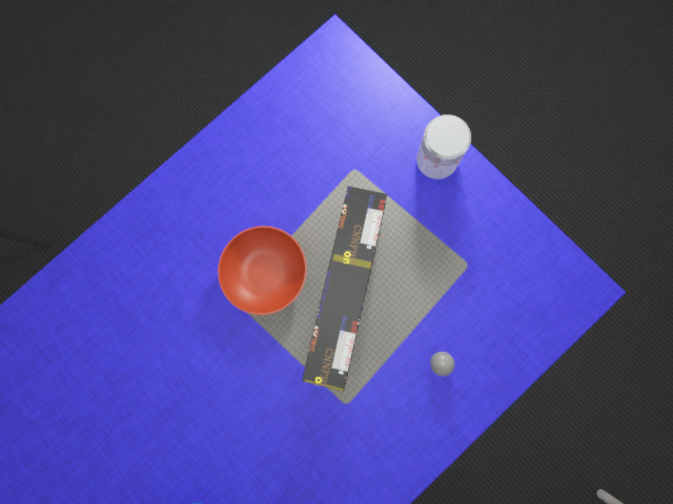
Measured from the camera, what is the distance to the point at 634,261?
64.85 inches

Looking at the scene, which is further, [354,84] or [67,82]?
[67,82]

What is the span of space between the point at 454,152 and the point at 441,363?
33.5 centimetres

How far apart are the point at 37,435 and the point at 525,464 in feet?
4.63

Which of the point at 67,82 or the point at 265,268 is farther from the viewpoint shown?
the point at 67,82

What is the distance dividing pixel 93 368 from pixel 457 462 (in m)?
1.22

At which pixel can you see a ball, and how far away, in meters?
(442, 363), 0.760 meters

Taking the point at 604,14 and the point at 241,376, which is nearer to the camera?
the point at 241,376

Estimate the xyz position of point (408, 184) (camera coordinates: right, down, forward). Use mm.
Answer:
(129, -121, 850)

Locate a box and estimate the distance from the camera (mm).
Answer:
[345, 289], 630 mm

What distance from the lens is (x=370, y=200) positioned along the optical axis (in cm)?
64.8

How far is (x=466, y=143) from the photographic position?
742 millimetres

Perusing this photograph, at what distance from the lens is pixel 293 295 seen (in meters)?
0.80

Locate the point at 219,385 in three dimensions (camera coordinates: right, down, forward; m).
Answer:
(-0.200, 0.229, 0.811)

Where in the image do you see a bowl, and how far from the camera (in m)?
(262, 270), 0.834 m

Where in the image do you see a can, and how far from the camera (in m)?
(443, 146), 0.743 m

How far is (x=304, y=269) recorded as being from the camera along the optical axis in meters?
0.80

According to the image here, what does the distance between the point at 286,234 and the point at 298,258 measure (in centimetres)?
4.6

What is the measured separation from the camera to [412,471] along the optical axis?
774mm

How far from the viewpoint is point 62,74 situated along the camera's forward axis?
6.140 ft

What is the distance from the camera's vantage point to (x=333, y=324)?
62.4 cm
